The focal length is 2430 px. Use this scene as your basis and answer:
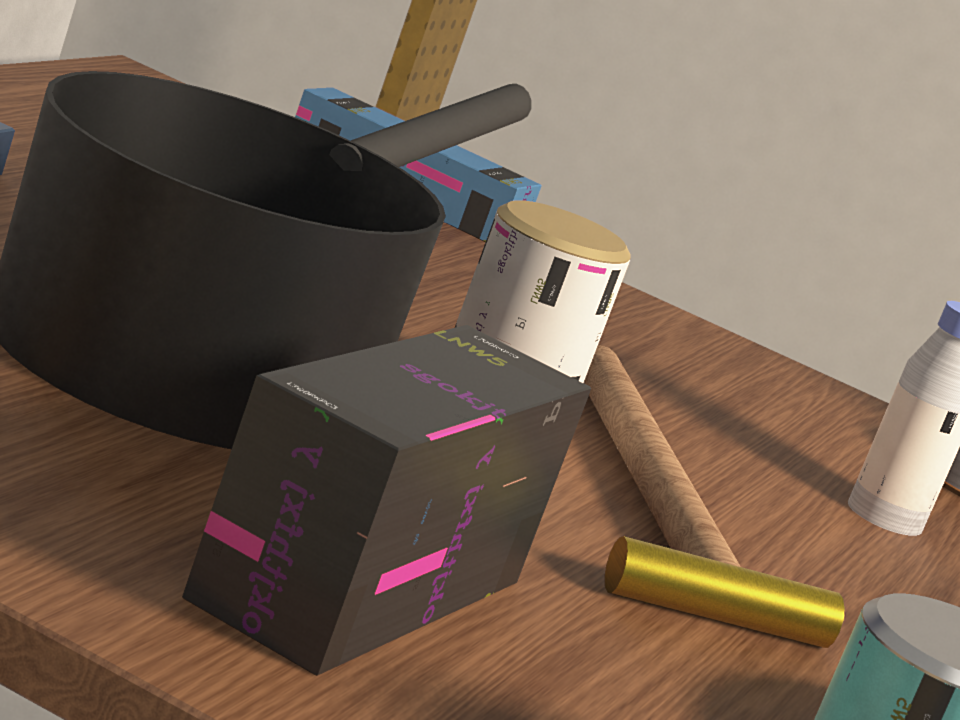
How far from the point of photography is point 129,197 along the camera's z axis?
1.082 metres

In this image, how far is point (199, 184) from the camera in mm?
1268

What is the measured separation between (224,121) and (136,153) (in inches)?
1.92

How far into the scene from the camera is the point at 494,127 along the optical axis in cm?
136.0

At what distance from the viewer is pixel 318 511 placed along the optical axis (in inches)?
36.18

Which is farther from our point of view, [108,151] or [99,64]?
[99,64]

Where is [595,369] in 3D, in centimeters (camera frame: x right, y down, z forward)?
(6.5, 0.5, 136.6)

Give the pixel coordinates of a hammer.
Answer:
[692, 535]

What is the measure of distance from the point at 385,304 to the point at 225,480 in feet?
0.717

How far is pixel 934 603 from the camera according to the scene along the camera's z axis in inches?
35.72

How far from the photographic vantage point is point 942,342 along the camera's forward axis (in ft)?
4.335

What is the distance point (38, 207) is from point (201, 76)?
3.544m

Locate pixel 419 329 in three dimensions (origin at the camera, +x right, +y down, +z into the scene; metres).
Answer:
(-0.035, -0.017, 1.392)

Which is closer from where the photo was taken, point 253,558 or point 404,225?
point 253,558

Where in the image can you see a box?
(382, 492)

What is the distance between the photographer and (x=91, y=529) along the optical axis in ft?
3.228

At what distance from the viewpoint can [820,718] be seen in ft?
2.922

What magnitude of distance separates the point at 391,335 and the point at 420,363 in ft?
0.514

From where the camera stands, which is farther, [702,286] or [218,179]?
[702,286]
